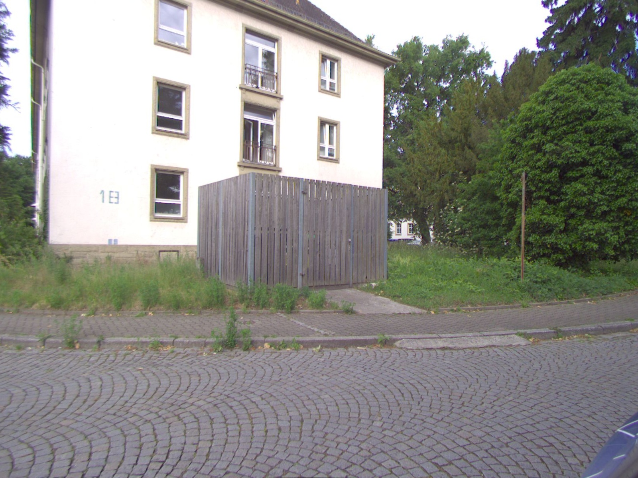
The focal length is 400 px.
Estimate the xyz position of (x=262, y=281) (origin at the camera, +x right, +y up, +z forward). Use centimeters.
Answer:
(-121, -87, 846)

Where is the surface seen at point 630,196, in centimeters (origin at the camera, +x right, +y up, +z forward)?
(910, 119, 1175)

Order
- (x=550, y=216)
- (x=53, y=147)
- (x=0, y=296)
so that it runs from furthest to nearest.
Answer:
(x=53, y=147) → (x=550, y=216) → (x=0, y=296)

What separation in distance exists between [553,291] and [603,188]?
4.87m

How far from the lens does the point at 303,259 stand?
9039 millimetres

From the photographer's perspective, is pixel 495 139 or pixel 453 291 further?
pixel 495 139

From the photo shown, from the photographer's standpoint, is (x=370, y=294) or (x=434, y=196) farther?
(x=434, y=196)

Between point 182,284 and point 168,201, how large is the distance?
8.57 m

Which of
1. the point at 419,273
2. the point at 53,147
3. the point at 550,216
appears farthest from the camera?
the point at 53,147

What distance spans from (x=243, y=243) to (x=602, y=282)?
9270 millimetres

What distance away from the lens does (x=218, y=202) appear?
9.72 meters

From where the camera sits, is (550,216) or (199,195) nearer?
(199,195)

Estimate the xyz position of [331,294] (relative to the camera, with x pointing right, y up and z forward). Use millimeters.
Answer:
(280, -1196, 8961)

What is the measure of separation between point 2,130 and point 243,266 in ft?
48.5

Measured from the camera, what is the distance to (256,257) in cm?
836

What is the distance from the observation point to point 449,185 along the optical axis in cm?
2343

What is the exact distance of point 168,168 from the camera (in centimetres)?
1642

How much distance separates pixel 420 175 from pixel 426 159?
59.3 inches

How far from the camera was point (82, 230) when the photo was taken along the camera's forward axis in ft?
47.9

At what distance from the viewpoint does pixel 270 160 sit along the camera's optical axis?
20944mm

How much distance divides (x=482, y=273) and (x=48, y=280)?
10.7 meters

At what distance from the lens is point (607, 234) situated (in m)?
11.9

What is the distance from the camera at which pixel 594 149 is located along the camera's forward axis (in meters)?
12.0
